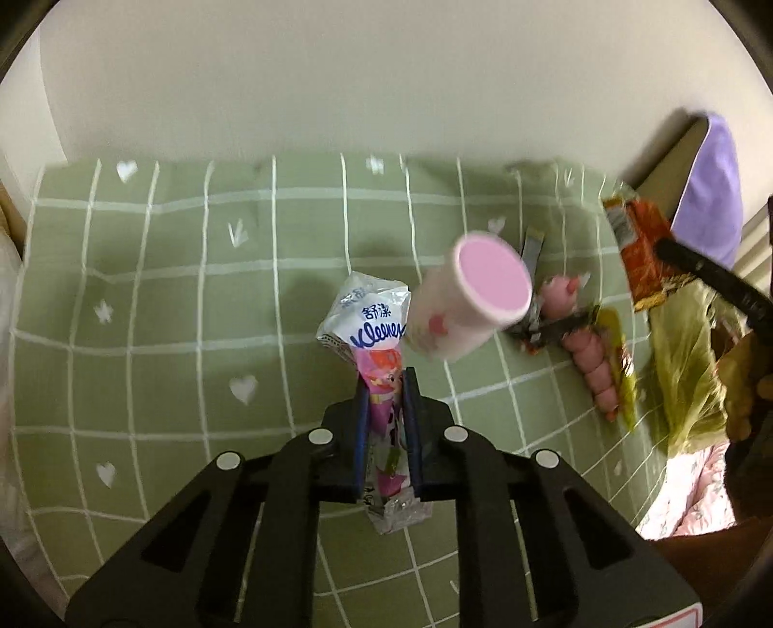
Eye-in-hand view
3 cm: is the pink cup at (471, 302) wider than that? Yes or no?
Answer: Yes
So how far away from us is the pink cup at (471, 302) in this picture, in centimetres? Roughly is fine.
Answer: ~14 cm
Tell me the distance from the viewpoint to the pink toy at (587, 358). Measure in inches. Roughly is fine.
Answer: ~9 in
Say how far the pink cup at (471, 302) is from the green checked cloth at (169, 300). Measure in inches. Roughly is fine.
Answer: ~7 in
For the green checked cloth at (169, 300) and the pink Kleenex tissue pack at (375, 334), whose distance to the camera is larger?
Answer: The green checked cloth
